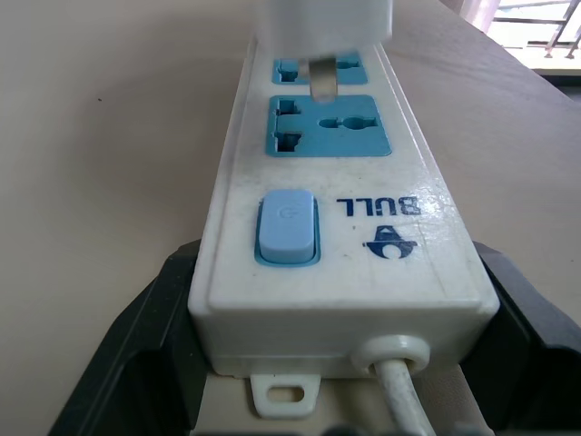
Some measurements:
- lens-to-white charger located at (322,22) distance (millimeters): 63
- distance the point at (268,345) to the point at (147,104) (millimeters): 149
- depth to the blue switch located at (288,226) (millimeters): 75
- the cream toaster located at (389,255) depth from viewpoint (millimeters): Not in frame.
